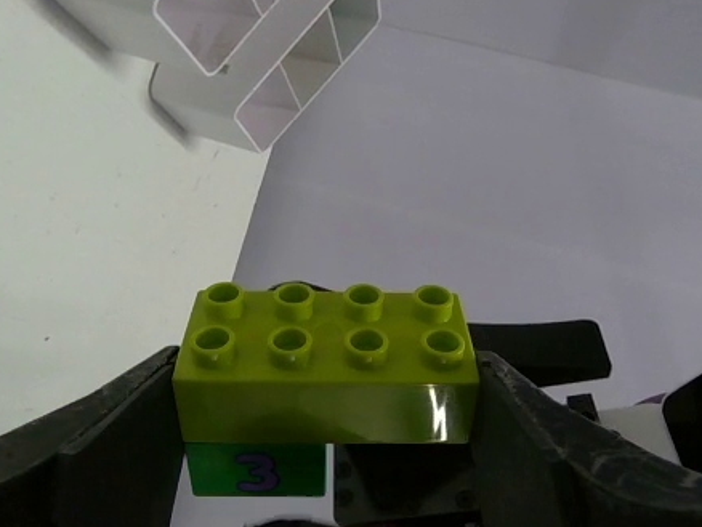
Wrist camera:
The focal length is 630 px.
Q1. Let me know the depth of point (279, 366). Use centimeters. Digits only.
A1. 12.6

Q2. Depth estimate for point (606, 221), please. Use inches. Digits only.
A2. 32.0

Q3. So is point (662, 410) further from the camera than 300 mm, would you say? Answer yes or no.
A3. no

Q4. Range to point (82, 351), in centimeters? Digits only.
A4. 48.2

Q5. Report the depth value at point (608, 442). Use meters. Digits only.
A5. 0.088

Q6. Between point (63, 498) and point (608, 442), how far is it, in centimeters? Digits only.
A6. 7.4

